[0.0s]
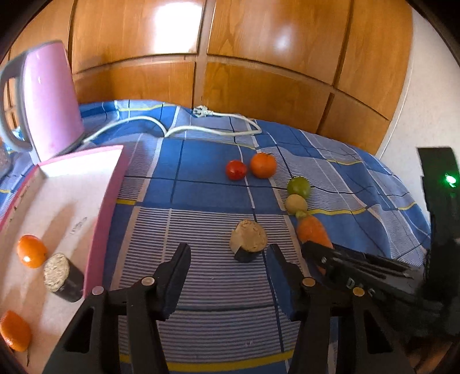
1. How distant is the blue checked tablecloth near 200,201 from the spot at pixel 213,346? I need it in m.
0.150
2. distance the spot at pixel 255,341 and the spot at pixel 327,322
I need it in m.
0.081
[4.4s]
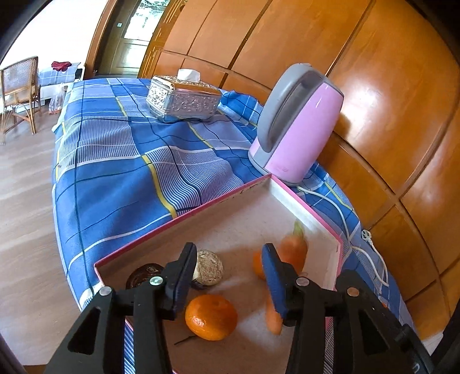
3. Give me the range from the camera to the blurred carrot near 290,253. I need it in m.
0.156
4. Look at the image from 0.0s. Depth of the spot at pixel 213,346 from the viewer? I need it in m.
0.094
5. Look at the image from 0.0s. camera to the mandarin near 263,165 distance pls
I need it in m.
0.240
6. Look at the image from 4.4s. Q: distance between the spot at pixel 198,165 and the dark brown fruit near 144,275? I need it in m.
0.217
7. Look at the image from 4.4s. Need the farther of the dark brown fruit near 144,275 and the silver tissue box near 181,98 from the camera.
silver tissue box
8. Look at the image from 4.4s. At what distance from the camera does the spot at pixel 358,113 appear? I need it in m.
0.357
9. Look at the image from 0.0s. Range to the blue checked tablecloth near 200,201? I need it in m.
0.201
